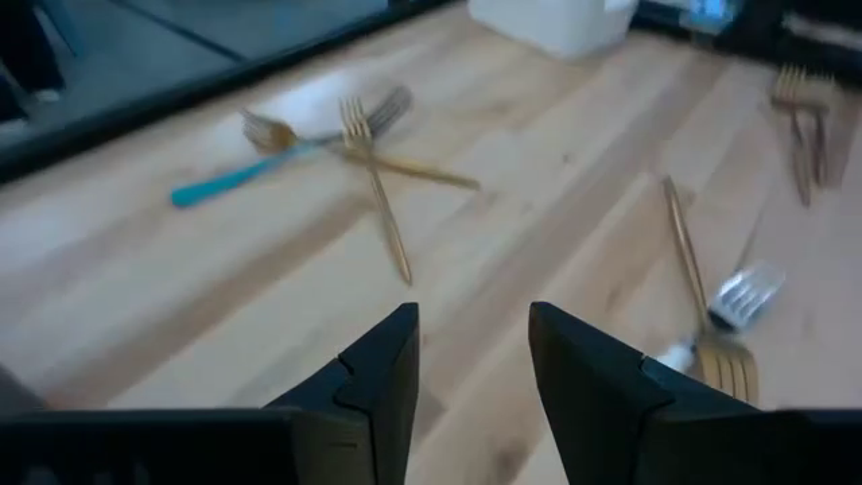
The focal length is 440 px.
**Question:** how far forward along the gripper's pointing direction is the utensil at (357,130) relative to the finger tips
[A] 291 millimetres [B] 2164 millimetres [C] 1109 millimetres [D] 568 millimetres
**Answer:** [A] 291 millimetres

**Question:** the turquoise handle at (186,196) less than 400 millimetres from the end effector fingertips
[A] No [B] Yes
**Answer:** [B] Yes

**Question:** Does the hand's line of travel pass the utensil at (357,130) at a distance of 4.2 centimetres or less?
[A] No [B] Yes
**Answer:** [A] No

